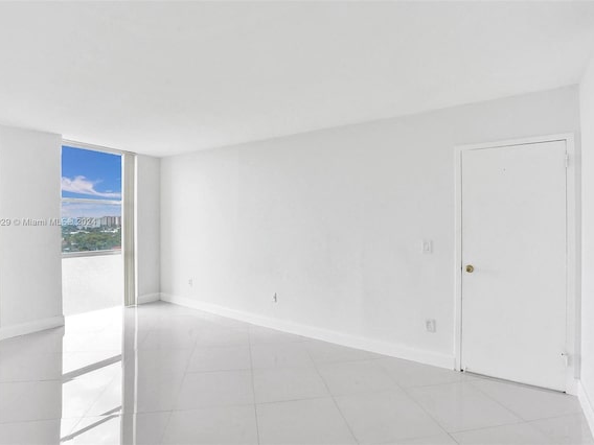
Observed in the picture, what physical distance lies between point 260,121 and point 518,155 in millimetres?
2575

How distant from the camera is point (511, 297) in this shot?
2963 millimetres

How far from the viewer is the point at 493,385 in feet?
9.52

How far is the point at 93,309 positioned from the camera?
17.4 ft

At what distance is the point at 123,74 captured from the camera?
254 cm

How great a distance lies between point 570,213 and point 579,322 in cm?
88

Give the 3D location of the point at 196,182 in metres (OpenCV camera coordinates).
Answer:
(-1.66, -0.66, 5.48)

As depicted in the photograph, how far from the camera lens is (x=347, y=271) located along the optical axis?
3904 millimetres

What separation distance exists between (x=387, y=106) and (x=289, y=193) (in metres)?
1.68

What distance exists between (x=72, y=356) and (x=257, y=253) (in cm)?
239

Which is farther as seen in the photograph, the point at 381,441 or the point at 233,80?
the point at 233,80

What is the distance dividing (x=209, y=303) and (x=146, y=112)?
3085 millimetres

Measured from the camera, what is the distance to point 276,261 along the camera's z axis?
4.52 m

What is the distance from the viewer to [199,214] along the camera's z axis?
5.45 m

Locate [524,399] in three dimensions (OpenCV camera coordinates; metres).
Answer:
(1.83, 1.43, 2.67)

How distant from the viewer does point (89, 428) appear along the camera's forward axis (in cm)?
230

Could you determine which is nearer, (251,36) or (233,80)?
(251,36)

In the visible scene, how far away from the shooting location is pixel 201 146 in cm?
513

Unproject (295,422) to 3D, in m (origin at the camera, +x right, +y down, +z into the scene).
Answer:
(-0.01, 1.43, 2.38)

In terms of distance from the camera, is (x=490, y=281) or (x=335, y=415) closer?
(x=335, y=415)

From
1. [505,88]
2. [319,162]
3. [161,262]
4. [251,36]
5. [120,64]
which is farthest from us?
[161,262]

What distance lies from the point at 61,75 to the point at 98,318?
364cm

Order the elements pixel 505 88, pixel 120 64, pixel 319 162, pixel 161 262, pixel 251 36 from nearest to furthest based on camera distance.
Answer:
pixel 251 36 → pixel 120 64 → pixel 505 88 → pixel 319 162 → pixel 161 262
